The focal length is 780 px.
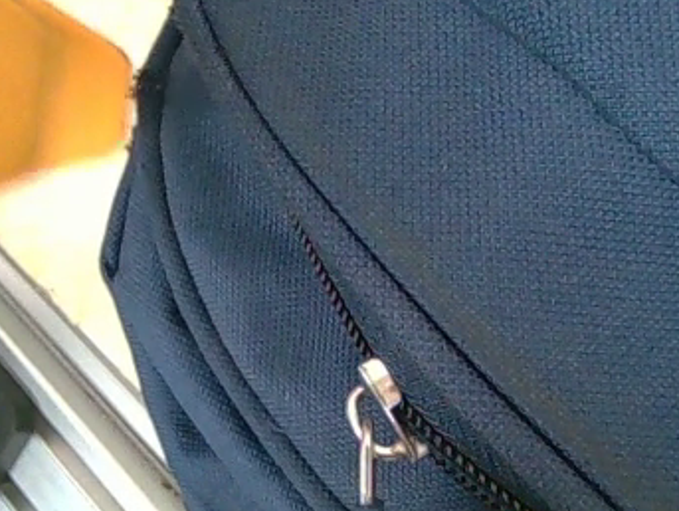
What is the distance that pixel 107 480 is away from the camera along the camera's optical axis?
28.2 cm

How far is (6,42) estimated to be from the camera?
0.06m

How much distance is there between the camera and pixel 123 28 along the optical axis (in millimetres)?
303

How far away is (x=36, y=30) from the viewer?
0.07m

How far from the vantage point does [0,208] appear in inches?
12.78

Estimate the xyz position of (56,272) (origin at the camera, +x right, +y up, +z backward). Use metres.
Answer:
(-0.109, -0.007, -0.305)

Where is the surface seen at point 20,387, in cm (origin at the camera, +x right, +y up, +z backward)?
(-12.5, -5.2, -30.6)

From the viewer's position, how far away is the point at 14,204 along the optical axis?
321 mm

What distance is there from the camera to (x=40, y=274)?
0.31 metres

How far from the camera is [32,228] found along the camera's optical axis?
12.38 inches

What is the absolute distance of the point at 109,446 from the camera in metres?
0.28
